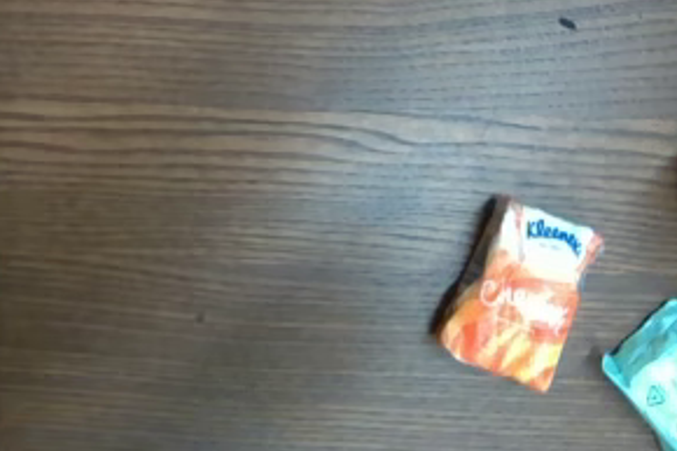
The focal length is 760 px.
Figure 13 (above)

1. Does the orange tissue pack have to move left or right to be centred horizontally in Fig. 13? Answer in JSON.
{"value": "left"}
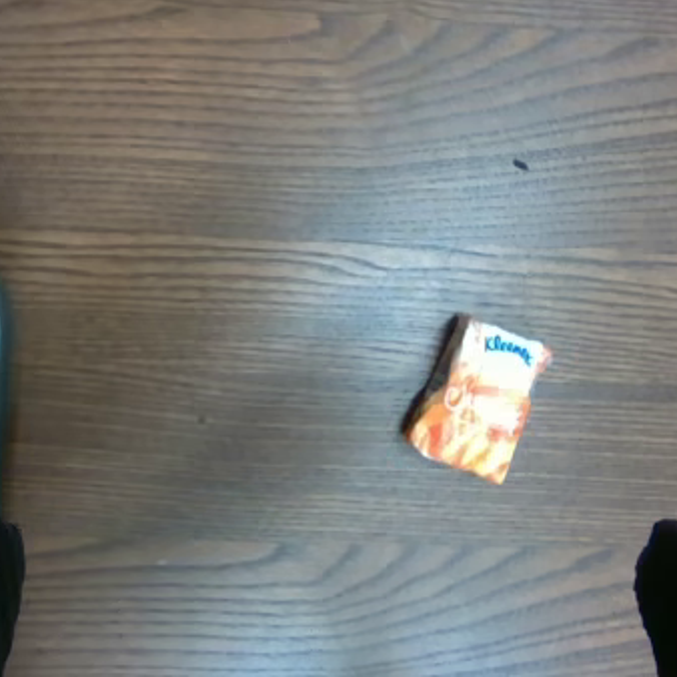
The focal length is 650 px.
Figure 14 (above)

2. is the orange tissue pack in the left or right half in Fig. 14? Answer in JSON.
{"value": "right"}
